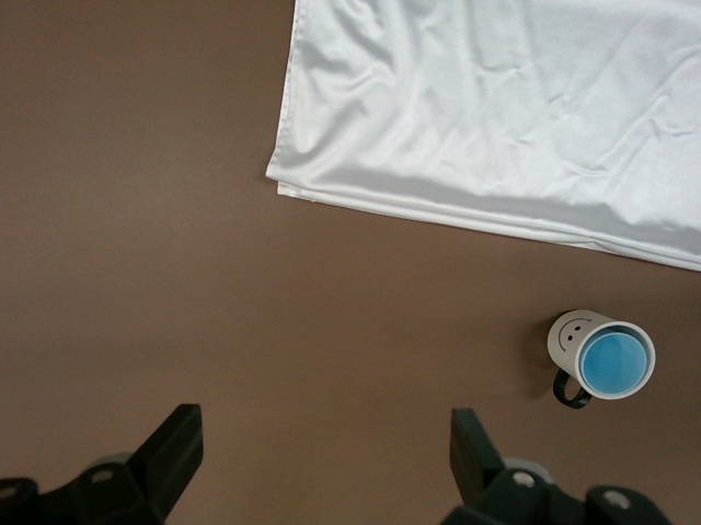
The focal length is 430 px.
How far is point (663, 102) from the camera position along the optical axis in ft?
1.767

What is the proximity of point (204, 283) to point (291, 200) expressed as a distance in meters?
0.163

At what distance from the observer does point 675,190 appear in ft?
1.806

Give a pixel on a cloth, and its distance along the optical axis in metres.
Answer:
[493,119], 0.541 metres

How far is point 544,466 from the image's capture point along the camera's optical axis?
1.967 ft

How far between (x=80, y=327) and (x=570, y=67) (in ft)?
2.400

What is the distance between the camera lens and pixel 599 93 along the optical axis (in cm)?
53.7

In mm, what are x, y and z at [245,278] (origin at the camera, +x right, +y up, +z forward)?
(-144, -15, 568)

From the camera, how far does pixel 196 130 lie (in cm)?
54.5

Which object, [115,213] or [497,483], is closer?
[497,483]

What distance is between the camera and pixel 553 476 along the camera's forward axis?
0.602 metres

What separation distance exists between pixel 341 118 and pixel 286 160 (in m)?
0.087

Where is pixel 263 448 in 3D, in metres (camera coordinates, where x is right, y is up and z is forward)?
(-0.128, -0.257, 0.597)

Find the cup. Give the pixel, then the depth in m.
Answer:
[615, 364], 0.498 m

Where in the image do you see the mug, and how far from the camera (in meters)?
(576,339), 0.505 meters

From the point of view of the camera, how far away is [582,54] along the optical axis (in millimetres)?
531

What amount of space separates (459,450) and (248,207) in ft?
1.556

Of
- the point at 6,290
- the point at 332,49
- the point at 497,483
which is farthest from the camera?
the point at 6,290

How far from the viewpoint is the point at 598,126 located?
54.2cm

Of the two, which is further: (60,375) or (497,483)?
(60,375)
